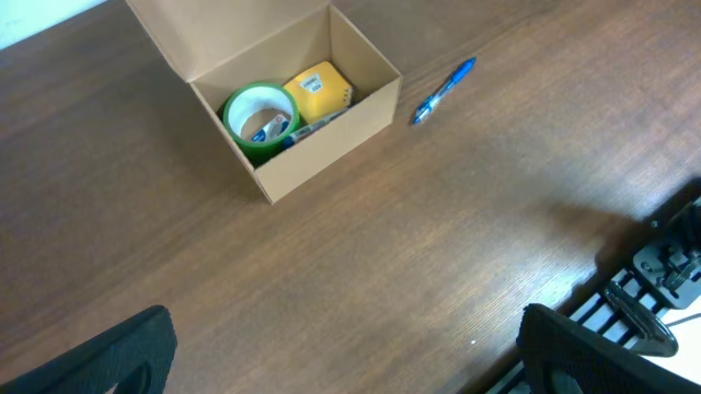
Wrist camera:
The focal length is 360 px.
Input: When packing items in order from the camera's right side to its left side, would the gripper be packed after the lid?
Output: no
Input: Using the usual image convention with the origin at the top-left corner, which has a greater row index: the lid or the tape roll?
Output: the tape roll
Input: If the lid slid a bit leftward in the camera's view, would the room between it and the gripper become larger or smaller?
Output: larger
